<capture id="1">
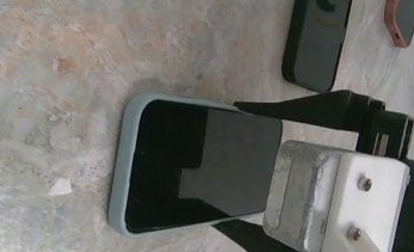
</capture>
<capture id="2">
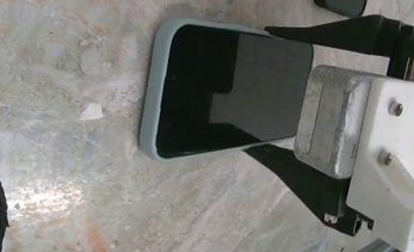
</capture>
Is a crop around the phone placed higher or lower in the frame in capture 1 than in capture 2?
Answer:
Lower
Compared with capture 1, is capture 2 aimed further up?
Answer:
No
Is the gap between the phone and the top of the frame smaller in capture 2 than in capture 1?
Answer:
Yes
